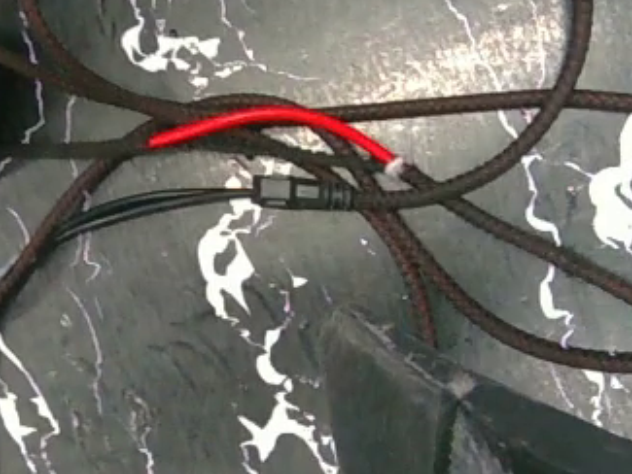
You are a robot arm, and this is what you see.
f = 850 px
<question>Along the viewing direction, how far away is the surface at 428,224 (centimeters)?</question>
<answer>I'd estimate 24.9 centimetres.</answer>
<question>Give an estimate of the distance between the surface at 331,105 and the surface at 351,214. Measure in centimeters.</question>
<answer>approx 3.2 centimetres</answer>
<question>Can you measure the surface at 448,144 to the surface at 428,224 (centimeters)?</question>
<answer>2.3 centimetres</answer>
